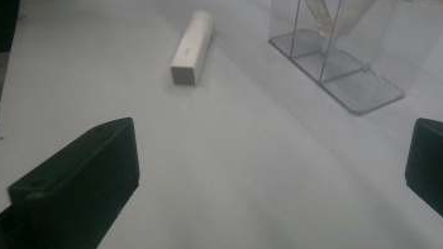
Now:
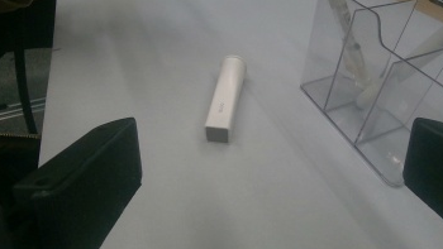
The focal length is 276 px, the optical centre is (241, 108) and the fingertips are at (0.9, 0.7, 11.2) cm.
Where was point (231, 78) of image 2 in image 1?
[198, 28]
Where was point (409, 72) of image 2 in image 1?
out of view
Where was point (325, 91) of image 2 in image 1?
[290, 40]
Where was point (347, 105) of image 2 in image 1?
[313, 53]
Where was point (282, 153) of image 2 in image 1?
[249, 93]
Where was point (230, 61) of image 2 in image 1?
[198, 15]
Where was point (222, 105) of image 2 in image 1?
[188, 49]
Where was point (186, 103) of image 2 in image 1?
[154, 55]
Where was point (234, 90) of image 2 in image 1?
[201, 38]
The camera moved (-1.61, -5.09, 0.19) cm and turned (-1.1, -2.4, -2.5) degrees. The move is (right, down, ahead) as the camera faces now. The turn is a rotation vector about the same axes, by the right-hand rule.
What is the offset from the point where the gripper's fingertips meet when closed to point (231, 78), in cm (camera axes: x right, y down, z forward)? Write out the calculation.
Same point in image 1: (198, 28)
Lens distortion: small
Without the rotation = (198, 28) rotated by (1.1, 2.4, 2.5) degrees = (213, 21)
Shift in y = 21 - 78 = -57 px
Pixels from centre = 21 - 108 = -87 px
Depth = (focal length * move down - pixels from centre * move ahead) / shift = (276 * (-5.09) - (-87) * 0.19) / (-57) = (-1404.84 - (-16.53)) / (-57) = -1388.31 / (-57) = 24.4 cm
Right of the camera = (x - centre x) * depth / focal length = (231 - 241) * 24.4 / 276 = -0.9 cm
Down from the camera = (y - centre y) * depth / focal length = (78 - 108) * 24.4 / 276 = -2.7 cm
From the fingertips = (right, down, depth) - fingertips = (-0.9, -2.7, 24.4) - (0.9, 0.7, 11.2) = (-1.8, -3.4, 13.2) cm
Would the fingertips close on that exact spot? no
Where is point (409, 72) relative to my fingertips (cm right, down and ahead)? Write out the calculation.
Same point in image 1: out of view, so can't triangulate
Depth by eye ~ 15.5 cm
Right of the camera = (x - centre x) * depth / focal length = (409 - 241) * 15.5 / 276 = 9.4 cm
Down from the camera = (y - centre y) * depth / focal length = (72 - 108) * 15.5 / 276 = -2.0 cm
From the fingertips = (right, down, depth) - fingertips = (9.4, -2.0, 15.5) - (0.9, 0.7, 11.2) = (8.5, -2.7, 4.3) cm
Would the fingertips close on that exact spot? no
